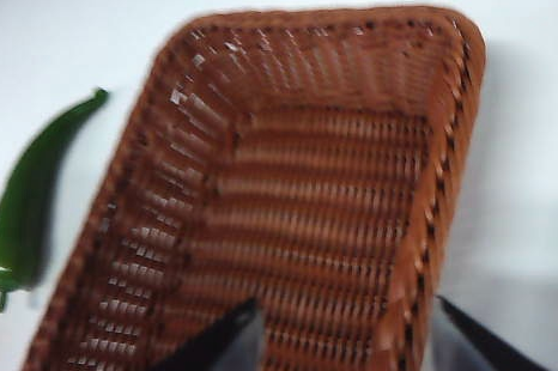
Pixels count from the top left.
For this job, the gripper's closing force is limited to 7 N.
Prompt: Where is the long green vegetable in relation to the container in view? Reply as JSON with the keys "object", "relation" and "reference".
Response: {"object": "green vegetable", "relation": "next to", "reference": "brown basket"}

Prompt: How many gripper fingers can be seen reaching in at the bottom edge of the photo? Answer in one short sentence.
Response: Two gripper fingers can be seen at the bottom edge.

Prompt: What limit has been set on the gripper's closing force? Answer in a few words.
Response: 7 N

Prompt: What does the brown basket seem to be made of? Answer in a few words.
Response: Woven wicker or rattan-like strands

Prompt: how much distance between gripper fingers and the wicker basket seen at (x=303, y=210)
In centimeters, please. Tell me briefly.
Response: The fingertips are 20 cm from the wicker basket seen at (x=303, y=210).

